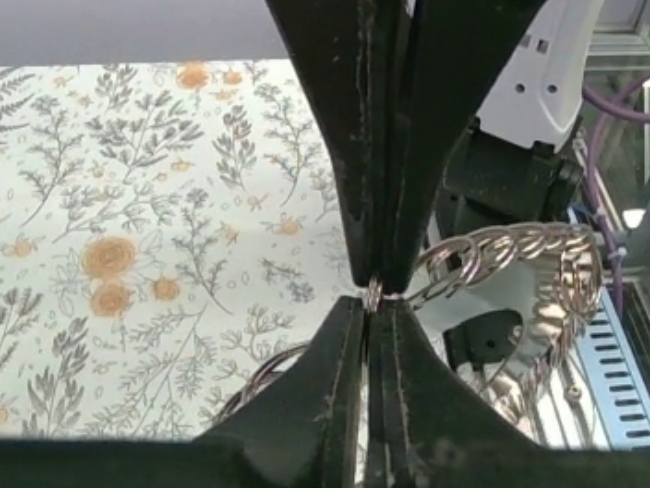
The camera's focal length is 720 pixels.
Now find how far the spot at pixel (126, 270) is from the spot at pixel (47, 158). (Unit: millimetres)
That's roughly 150 mm.
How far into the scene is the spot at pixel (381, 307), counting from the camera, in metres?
Looks like 0.135 m.
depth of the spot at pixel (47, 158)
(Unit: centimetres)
Maybe 62.8 cm.
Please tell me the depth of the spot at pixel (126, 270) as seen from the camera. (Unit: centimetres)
Around 55.1 cm.
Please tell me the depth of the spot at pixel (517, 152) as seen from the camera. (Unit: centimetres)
Depth: 43.1 cm.
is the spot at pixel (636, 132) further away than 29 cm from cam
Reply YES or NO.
YES
